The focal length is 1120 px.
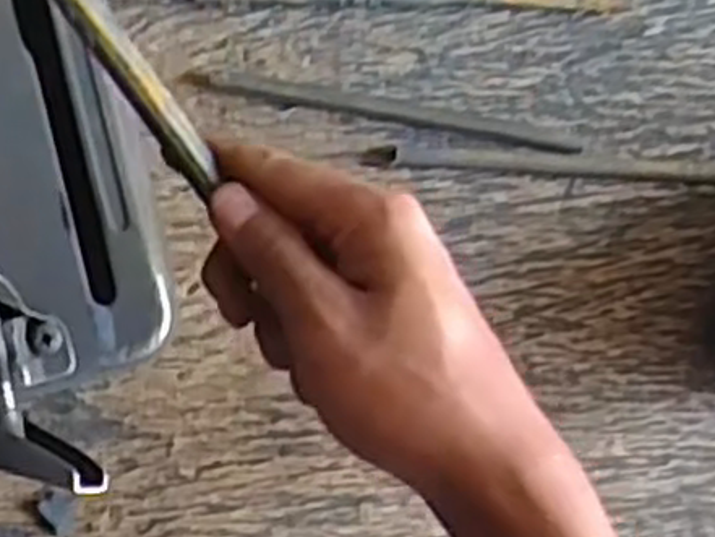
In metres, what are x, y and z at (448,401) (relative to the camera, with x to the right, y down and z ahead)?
(0.025, 0.037, 0.314)

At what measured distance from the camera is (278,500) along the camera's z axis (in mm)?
644

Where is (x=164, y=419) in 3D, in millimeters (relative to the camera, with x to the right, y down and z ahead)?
(-111, 87, 636)

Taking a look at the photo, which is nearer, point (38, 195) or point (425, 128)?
point (38, 195)

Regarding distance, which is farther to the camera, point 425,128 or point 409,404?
point 425,128

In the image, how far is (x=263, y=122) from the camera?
657 mm

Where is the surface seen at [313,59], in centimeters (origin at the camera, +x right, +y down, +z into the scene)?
(-2.6, -12.2, 66.2)

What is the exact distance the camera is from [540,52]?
0.69 meters

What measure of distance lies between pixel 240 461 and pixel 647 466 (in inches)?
9.54

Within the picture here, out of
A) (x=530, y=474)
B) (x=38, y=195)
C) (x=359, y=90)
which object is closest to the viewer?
(x=530, y=474)

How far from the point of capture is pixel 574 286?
2.250ft

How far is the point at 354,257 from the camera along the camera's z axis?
1.114ft

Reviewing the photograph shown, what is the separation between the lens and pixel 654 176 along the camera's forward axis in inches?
27.44

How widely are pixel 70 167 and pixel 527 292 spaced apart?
280mm

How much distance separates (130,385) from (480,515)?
0.35 metres

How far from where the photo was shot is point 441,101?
26.61 inches

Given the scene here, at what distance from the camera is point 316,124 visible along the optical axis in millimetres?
662

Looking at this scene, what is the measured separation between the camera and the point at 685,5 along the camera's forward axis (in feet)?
2.30

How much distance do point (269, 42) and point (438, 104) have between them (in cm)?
10.6

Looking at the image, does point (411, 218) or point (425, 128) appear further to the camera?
point (425, 128)

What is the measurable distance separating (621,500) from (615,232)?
160 millimetres

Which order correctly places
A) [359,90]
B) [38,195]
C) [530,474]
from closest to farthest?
1. [530,474]
2. [38,195]
3. [359,90]

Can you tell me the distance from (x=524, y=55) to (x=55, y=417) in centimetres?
34.8
